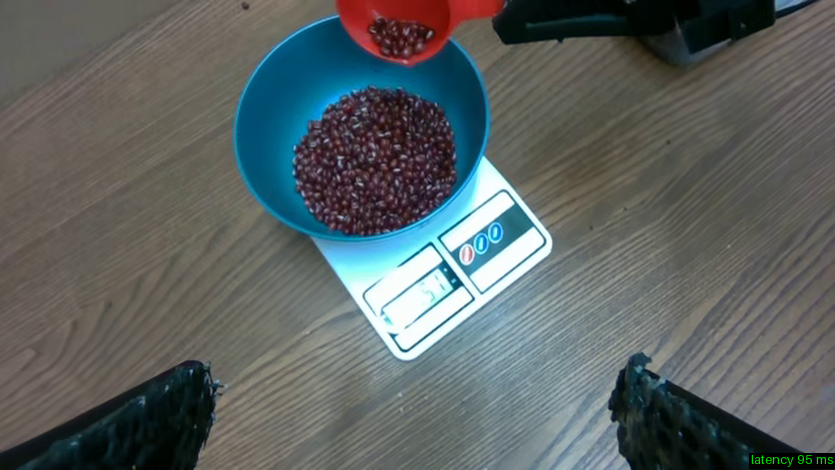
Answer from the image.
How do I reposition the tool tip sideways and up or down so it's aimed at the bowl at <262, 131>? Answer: 0.112 m to the left and 0.006 m up in the gripper's frame.
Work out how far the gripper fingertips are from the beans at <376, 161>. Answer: Something like 0.240 m.
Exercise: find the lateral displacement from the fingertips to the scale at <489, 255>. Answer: Roughly 0.055 m to the right for the scale at <489, 255>.
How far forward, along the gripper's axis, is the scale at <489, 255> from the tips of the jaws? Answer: Close to 0.221 m.
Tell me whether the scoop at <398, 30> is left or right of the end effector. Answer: The answer is left.
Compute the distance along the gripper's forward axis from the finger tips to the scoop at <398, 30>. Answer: The scoop at <398, 30> is 0.195 m ahead.
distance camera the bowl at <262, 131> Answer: The depth is 0.303 m.
